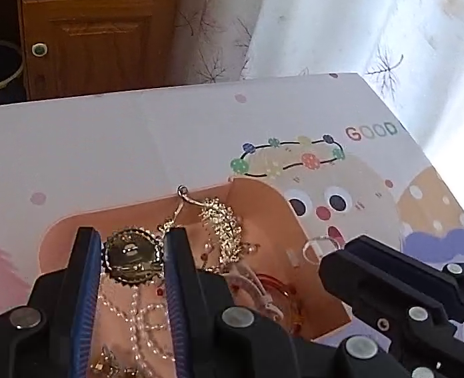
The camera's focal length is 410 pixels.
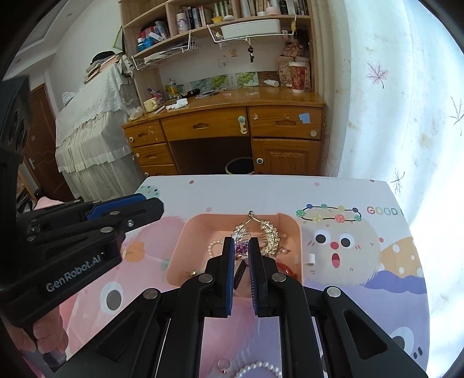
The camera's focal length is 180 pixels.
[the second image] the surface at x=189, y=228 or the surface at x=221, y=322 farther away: surface at x=189, y=228
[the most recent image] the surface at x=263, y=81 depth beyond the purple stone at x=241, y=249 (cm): 82.5
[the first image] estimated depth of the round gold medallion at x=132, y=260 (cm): 12.5
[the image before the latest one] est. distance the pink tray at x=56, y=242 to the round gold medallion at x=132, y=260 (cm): 14.6
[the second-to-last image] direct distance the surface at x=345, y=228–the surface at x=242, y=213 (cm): 10.2
